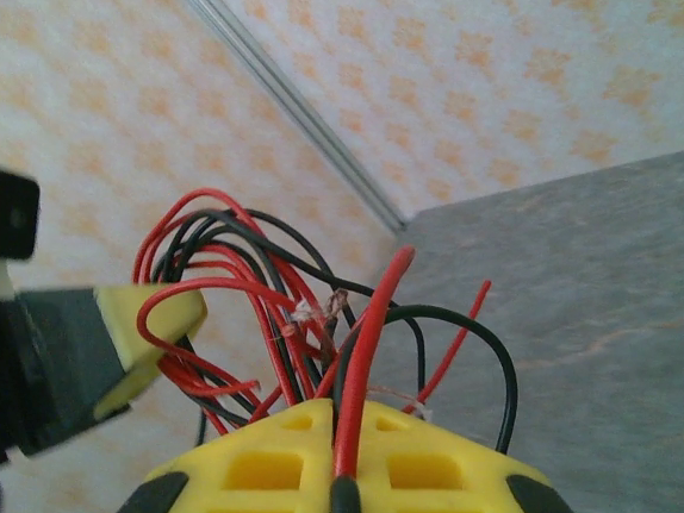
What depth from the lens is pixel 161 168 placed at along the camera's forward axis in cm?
74.0

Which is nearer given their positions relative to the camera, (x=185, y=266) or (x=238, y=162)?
(x=185, y=266)

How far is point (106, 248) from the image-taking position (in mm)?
691

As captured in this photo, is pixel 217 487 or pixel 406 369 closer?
pixel 217 487

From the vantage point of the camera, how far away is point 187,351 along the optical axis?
200mm

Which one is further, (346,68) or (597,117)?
(346,68)

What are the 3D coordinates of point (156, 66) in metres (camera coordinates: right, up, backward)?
(-0.300, 0.309, -0.747)

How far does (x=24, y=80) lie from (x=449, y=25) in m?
0.590

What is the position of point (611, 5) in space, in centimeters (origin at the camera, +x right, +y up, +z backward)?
(27.5, 25.7, -46.3)

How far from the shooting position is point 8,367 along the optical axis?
0.624ft

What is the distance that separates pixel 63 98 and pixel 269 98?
33.0 centimetres

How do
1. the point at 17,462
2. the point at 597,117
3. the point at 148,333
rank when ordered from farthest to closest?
the point at 17,462 > the point at 597,117 > the point at 148,333

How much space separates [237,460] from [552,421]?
0.402 meters

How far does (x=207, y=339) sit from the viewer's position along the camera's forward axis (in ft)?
2.493

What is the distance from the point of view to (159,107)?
745 mm

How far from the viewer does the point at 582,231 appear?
0.545 metres

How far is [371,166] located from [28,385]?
0.765 meters

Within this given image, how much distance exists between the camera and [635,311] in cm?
42.0

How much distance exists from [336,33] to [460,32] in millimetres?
205

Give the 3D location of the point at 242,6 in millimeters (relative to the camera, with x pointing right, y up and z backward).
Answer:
(-166, 418, -768)

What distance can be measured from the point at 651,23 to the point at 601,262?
245 millimetres

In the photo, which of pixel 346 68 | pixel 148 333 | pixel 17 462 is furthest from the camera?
pixel 346 68

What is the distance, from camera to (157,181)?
2.414 feet
